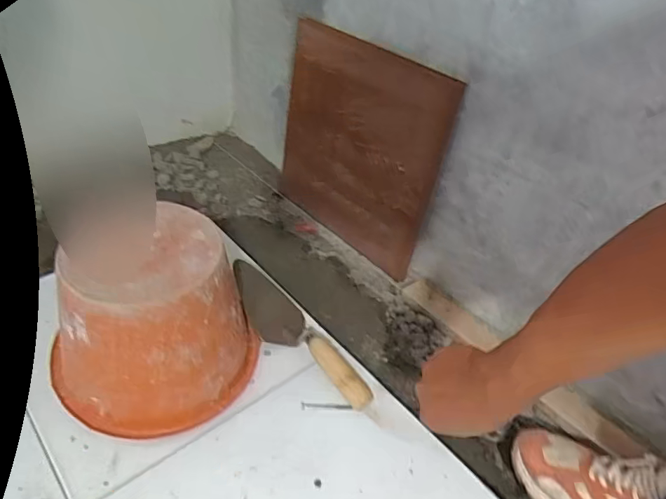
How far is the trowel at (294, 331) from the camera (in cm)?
75.6
